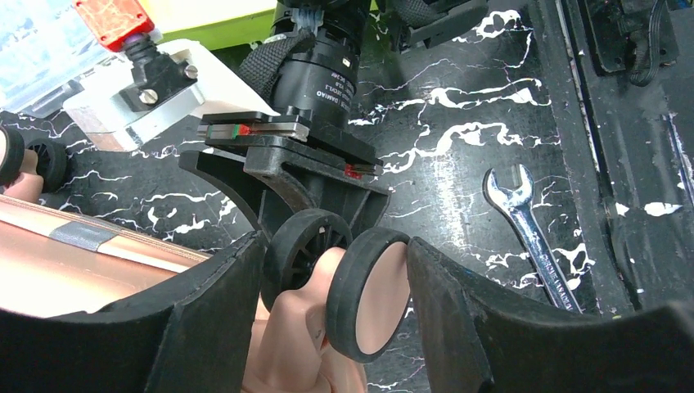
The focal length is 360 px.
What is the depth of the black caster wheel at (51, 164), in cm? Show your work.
Actual span ≈ 5.1 cm
Opposite edges: (42, 138), (59, 186)
Apparent span = √((59 - 42)² + (186 - 138)²) = 51 px
Distance from the camera = focal length · actual span / apparent span = 360 · 5.1 / 51 = 36.0 cm
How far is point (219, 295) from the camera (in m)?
0.095
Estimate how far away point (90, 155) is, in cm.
35.7
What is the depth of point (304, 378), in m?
0.132
